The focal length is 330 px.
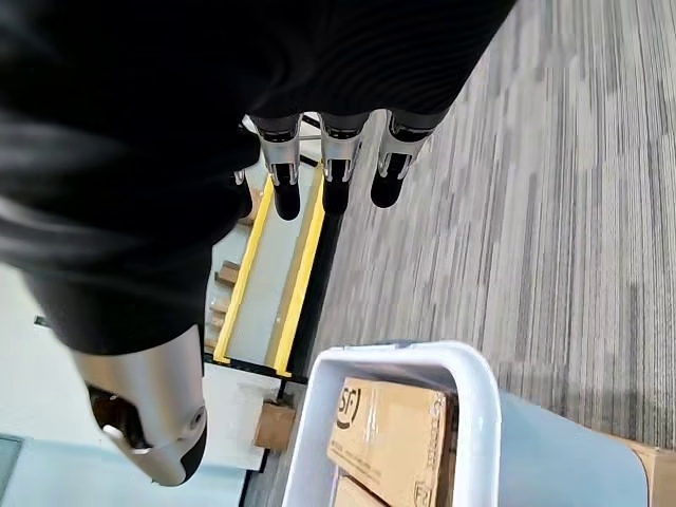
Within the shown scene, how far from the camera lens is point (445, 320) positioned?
90.2 centimetres

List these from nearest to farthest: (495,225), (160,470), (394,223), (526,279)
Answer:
(160,470)
(526,279)
(495,225)
(394,223)

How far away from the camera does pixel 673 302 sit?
1.552ft

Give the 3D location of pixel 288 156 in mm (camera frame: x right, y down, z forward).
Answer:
(-15, -51, 150)

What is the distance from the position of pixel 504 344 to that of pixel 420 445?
483 mm

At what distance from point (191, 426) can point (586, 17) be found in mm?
1080

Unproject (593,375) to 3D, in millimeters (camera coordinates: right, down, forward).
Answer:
(443, 173, 545)

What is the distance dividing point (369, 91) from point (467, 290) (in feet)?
2.841

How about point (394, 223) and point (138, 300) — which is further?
point (394, 223)

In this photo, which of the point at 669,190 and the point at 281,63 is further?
the point at 669,190

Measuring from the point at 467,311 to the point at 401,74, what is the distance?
85.4 centimetres

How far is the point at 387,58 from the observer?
0.069m

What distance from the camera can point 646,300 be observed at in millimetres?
505

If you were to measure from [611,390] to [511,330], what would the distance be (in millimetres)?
210

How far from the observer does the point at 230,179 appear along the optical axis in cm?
6.3

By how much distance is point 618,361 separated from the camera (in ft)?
1.700

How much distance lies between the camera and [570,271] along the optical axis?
628 mm

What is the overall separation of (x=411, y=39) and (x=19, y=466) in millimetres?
2379

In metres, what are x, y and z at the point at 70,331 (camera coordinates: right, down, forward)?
(-0.045, 0.011, 0.060)

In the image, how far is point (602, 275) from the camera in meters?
0.574

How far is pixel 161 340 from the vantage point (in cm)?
6.6

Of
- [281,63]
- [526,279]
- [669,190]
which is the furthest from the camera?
[526,279]

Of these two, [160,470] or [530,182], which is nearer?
[160,470]
